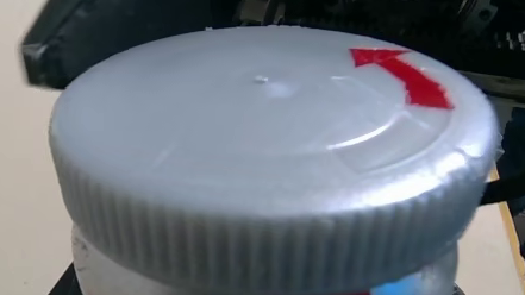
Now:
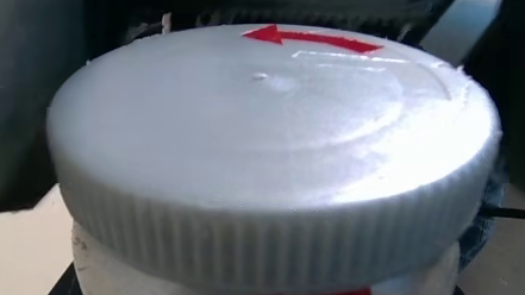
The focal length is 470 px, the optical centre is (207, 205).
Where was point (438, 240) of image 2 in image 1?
on the gripper
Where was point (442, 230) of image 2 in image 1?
on the gripper
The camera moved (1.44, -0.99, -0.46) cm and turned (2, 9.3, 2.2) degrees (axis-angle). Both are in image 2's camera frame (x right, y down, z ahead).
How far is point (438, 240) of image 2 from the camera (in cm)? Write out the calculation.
Match in image 1: it moves with the camera, so can't triangulate
Depth ~ 6.1 cm
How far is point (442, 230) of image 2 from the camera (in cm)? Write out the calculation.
Match in image 1: it moves with the camera, so can't triangulate
Depth ~ 6.0 cm
